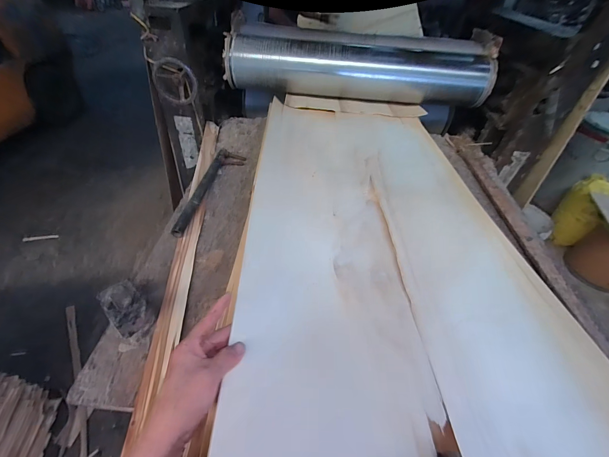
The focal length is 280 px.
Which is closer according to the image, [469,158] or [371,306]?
[371,306]

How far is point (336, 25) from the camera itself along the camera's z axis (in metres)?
2.307

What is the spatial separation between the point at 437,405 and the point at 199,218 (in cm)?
73.8

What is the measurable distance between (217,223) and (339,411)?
636 millimetres

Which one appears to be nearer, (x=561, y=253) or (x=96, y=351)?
(x=96, y=351)

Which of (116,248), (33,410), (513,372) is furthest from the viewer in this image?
(116,248)

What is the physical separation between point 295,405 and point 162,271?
1.730 ft

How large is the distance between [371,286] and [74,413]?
1329 millimetres

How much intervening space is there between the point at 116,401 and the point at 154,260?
0.323 metres

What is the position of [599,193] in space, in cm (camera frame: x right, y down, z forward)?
(157.7, -18.6, 153.4)

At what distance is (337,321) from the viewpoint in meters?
0.461

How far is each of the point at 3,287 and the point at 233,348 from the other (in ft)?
6.223

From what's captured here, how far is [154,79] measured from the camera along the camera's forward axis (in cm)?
103.2

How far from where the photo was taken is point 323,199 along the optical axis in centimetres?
72.8

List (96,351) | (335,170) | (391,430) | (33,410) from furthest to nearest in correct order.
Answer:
(33,410) > (335,170) > (96,351) > (391,430)

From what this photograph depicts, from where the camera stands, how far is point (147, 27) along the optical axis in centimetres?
95.3

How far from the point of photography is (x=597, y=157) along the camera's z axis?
173.5cm

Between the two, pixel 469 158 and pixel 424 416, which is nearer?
pixel 424 416

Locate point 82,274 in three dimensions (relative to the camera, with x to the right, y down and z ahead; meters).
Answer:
(-1.222, 0.255, 1.548)

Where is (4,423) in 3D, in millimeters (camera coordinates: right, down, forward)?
(-901, 586, 838)

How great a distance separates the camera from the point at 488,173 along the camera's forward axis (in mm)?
1102

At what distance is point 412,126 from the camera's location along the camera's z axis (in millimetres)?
1142

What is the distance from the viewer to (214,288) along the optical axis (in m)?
0.704
